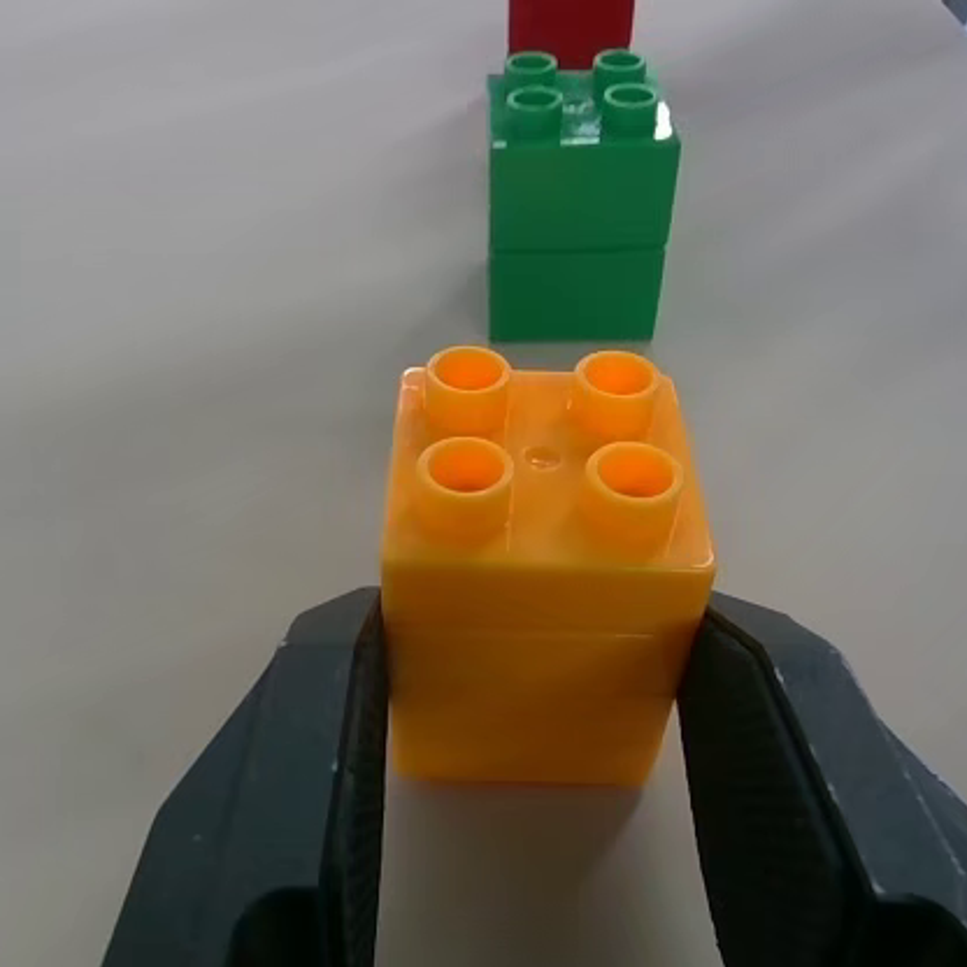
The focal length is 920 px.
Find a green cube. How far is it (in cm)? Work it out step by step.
Pixel: (584, 140)
Endpoints: (489, 151), (679, 151)
Apparent span = 679 - 489 = 190 px
True span ≈ 3.1 cm
Distance = focal length × true span / apparent span = 920 × 3.1 / 190 = 15.0 cm
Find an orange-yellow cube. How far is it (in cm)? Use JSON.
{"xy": [547, 563], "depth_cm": 8.4}
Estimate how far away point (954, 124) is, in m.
0.220
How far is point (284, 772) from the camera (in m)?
0.067
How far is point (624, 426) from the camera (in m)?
0.095
